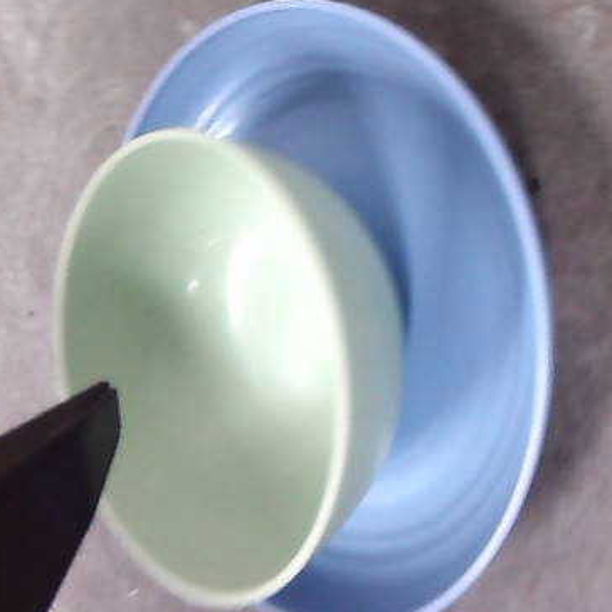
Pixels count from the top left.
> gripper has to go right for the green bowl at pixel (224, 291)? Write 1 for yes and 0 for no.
0
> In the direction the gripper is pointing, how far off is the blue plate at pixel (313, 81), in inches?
I'd say 6.2 inches.
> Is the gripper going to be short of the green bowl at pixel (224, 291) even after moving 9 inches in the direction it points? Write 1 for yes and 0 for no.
0
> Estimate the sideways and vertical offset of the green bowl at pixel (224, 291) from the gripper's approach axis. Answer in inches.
In the gripper's frame, pointing the fingers straight at the green bowl at pixel (224, 291) calls for a shift of 2.7 inches left and 2.4 inches down.
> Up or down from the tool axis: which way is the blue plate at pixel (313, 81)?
To aim directly at the blue plate at pixel (313, 81), the end effector must shift, in its own frame, up.
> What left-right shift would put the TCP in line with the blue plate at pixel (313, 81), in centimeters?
Roughly 2.9 centimeters left for the blue plate at pixel (313, 81).
